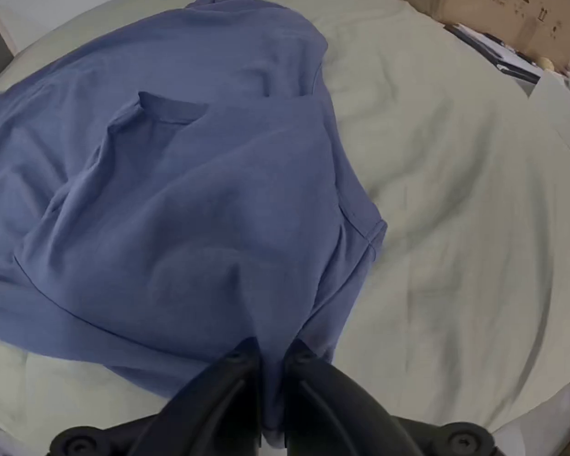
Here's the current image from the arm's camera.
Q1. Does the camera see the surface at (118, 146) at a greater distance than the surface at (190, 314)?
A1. yes

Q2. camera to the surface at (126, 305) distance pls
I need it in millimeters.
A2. 117

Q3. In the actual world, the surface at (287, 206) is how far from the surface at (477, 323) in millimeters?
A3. 130

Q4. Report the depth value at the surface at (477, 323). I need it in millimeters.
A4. 119

